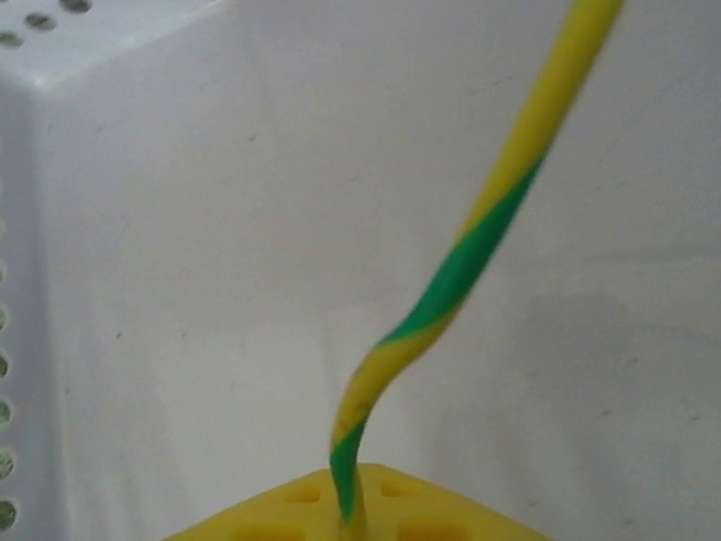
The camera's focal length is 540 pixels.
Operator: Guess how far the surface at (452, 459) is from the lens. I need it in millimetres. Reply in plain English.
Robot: It's roughly 127 millimeters from the lens.
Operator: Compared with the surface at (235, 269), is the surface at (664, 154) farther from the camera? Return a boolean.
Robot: False
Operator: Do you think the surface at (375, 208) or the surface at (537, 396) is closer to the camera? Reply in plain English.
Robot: The surface at (537, 396) is closest.
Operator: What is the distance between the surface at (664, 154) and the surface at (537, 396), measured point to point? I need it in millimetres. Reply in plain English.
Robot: They're about 60 millimeters apart.
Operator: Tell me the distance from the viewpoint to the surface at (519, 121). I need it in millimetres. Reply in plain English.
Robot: 129 millimeters or so.
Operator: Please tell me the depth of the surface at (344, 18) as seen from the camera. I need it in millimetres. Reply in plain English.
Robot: The depth is 152 millimeters.
